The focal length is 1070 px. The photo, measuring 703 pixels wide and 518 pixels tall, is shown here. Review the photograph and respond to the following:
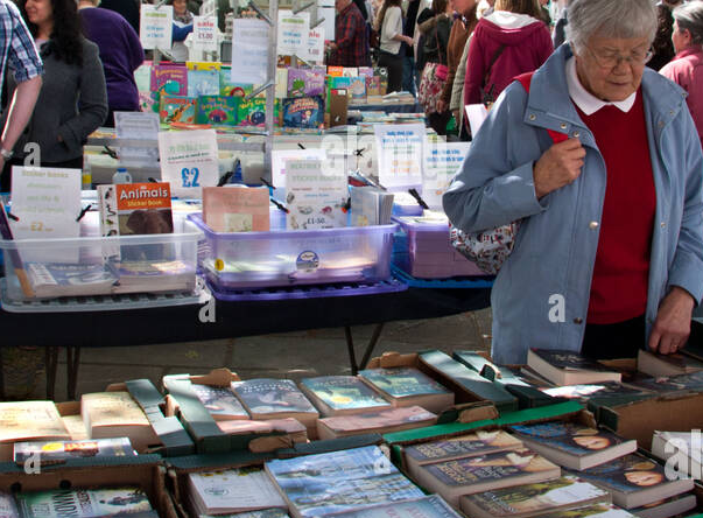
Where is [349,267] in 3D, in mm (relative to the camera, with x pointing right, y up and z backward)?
(-7, -32, -4078)

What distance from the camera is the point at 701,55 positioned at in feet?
16.5

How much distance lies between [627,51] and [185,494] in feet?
5.17

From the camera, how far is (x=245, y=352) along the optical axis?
240 inches

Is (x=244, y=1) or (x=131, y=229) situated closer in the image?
(x=131, y=229)

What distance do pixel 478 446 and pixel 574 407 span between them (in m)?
0.29

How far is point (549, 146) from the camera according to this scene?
292 cm

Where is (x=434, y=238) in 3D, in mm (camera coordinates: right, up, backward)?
(325, 81, -4172)

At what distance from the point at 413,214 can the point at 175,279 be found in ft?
3.98

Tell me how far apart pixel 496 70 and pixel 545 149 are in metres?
4.05

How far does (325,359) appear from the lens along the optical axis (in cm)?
599

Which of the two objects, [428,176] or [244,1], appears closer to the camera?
[428,176]

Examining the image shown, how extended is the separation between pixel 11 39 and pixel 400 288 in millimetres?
2273

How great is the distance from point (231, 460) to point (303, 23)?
6.93 meters

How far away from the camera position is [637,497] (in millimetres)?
2045

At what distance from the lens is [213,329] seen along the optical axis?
3830 mm

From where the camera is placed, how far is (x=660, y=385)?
2.55 m

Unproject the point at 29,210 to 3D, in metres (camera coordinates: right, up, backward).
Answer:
(-1.13, 0.17, -3.80)

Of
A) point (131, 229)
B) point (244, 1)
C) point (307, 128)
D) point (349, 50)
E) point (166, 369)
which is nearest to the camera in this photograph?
point (131, 229)

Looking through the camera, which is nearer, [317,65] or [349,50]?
[317,65]

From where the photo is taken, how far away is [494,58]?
685 centimetres

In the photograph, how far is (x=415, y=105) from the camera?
10.9 meters

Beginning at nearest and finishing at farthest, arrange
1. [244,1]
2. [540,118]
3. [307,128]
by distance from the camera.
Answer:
[540,118], [307,128], [244,1]
